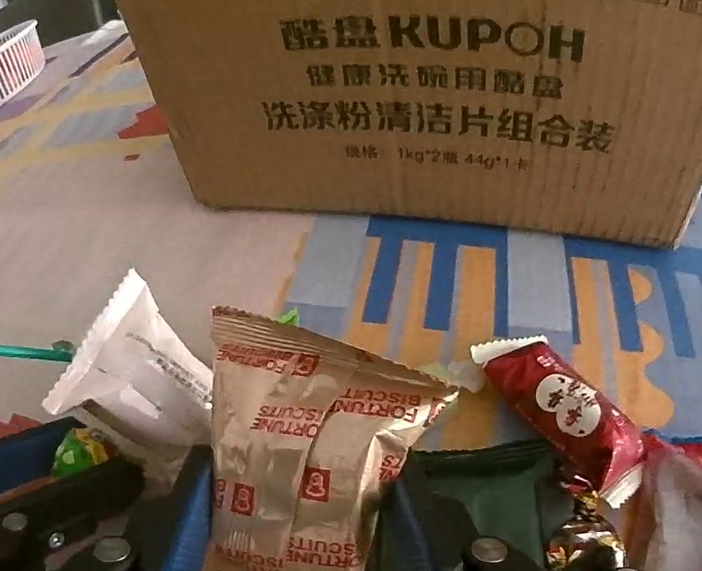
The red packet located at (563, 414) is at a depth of 0.127 m.
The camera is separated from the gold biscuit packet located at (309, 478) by 0.092 m.
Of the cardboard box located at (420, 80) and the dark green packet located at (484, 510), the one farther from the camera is the cardboard box.
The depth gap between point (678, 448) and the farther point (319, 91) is 0.051 m.
